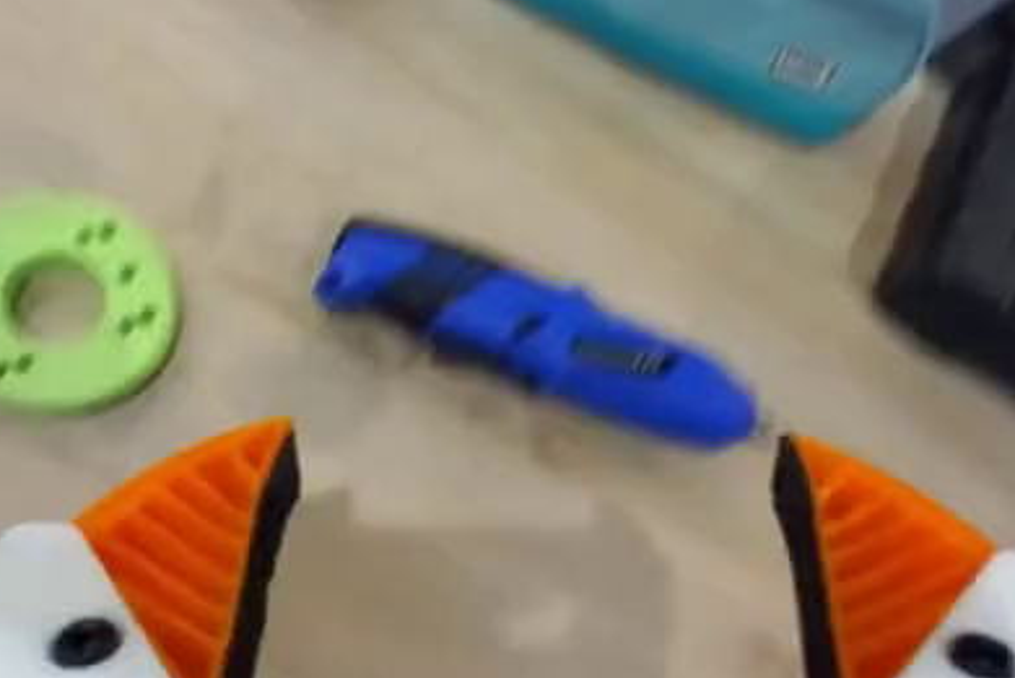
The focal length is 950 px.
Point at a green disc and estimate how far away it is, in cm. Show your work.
Location: (40, 232)
Edges: (53, 196), (53, 411)
Span in pixels = 411 - 196 = 215 px
Real span ≈ 8.6 cm
Depth = focal length × real span / span in pixels = 950 × 8.6 / 215 = 38.0 cm
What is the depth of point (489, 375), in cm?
43.3
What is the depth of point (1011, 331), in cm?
46.3
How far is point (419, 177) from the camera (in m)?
0.443
